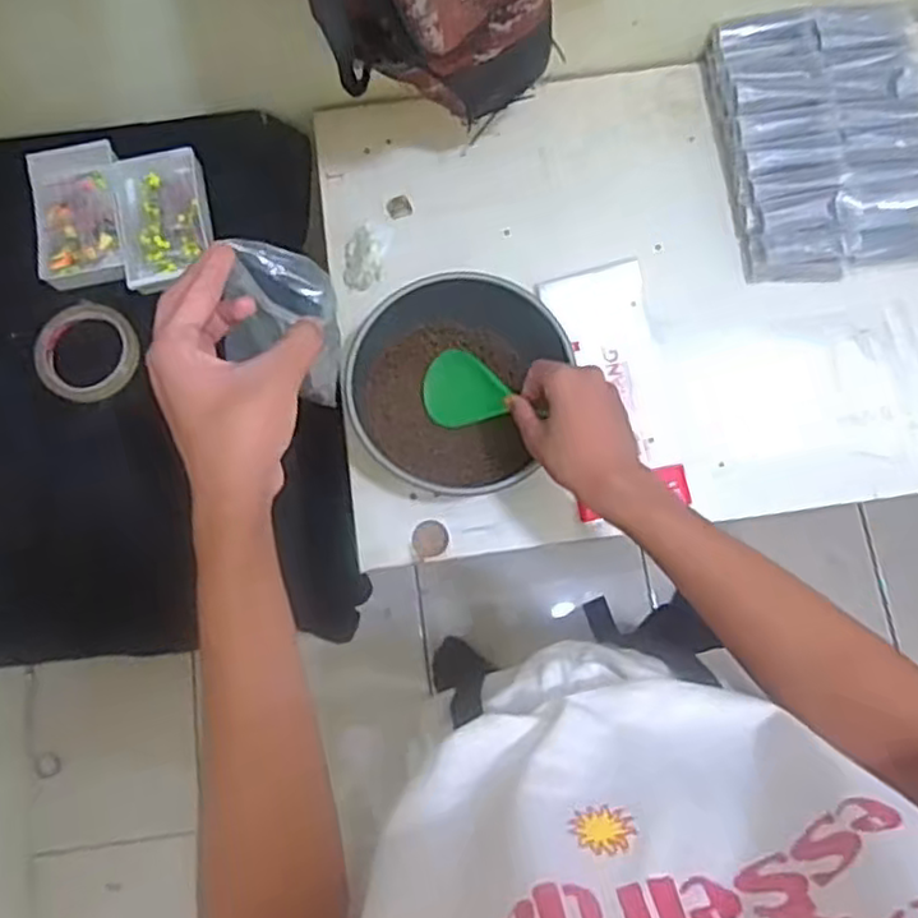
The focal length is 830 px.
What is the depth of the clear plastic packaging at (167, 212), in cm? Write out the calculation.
Edge pixels: (142, 156), (163, 290)
Actual span ≈ 13.7 cm
Apparent span = √((163 - 142)² + (290 - 156)²) = 136 px
Distance from the camera = focal length × actual span / apparent span = 830 × 13.7 / 136 = 83.6 cm
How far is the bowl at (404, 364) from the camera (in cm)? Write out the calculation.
Edge pixels: (346, 360), (573, 360)
Actual span ≈ 21.1 cm
Apparent span = 573 - 346 = 227 px
Distance from the camera = focal length × actual span / apparent span = 830 × 21.1 / 227 = 77.1 cm
